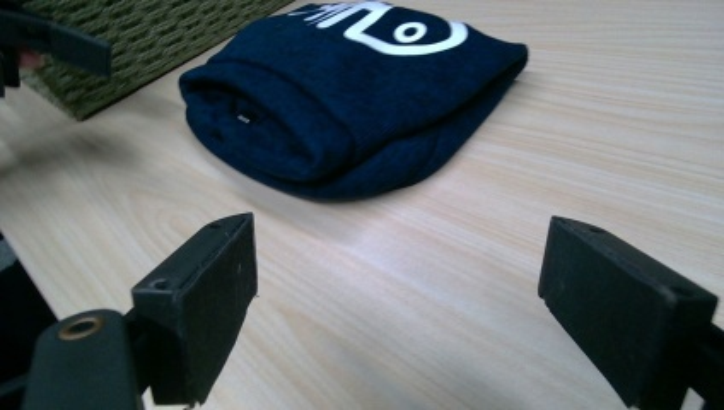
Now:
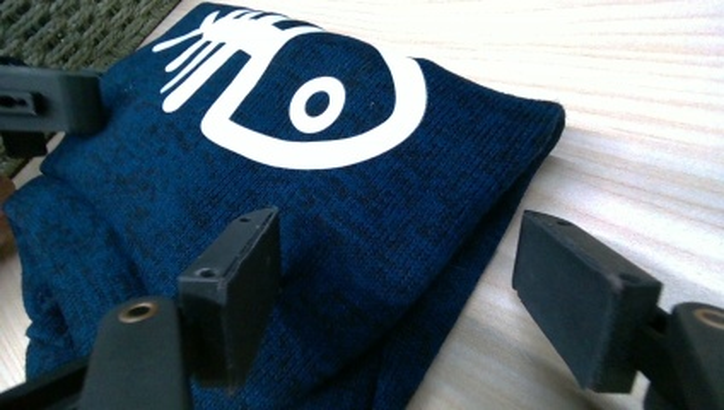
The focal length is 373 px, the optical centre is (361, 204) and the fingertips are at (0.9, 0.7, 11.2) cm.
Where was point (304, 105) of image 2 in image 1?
[403, 31]
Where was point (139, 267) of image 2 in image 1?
[306, 85]
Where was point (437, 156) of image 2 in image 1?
[472, 53]
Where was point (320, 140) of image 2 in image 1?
[412, 44]
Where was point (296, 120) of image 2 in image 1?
[398, 36]
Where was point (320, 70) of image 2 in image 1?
[412, 19]
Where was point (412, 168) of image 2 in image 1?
[460, 55]
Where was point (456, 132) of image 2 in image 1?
[480, 46]
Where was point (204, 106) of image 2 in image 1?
[344, 27]
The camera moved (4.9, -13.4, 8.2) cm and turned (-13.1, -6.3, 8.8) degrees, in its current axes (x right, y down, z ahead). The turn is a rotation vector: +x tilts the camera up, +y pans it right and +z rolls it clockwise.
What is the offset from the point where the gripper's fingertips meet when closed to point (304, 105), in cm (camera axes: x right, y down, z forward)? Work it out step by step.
Same point in image 1: (403, 31)
Lens distortion: small
Corrected for the turn = (403, 31) rotated by (13.1, 6.3, -8.8) degrees = (416, -100)
Parallax in y = -100 - 105 = -205 px
Pixels from centre = -100 - 204 = -304 px
Depth = (focal length * move down - pixels from centre * move ahead) / parallax = (373 * (-13.4) - (-304) * 8.2) / (-205) = (-4998.2 - (-2492.8)) / (-205) = -2505.4 / (-205) = 12.2 cm
Right of the camera = (x - centre x) * depth / focal length = (304 - 361) * 12.2 / 373 = -1.9 cm
Down from the camera = (y - centre y) * depth / focal length = (105 - 204) * 12.2 / 373 = -3.2 cm
Offset = (right, down, depth) - fingertips = (-1.9, -3.2, 12.2) - (0.9, 0.7, 11.2) = (-2.8, -3.9, 1.0) cm
Between the fingers? no
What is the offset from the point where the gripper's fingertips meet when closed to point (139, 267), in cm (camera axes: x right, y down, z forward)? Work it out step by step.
Same point in image 1: (306, 85)
Lens distortion: small
Corrected for the turn = (306, 85) rotated by (13.1, 6.3, -8.8) degrees = (318, -8)
Parallax in y = -8 - 267 = -275 px
Pixels from centre = -8 - 204 = -212 px
Depth = (focal length * move down - pixels from centre * move ahead) / parallax = (373 * (-13.4) - (-212) * 8.2) / (-275) = (-4998.2 - (-1738.4)) / (-275) = -3259.8 / (-275) = 11.9 cm
Right of the camera = (x - centre x) * depth / focal length = (139 - 361) * 11.9 / 373 = -7.1 cm
Down from the camera = (y - centre y) * depth / focal length = (267 - 204) * 11.9 / 373 = 2.0 cm
Offset = (right, down, depth) - fingertips = (-7.1, 2.0, 11.9) - (0.9, 0.7, 11.2) = (-8.0, 1.3, 0.7) cm
Between the fingers? no
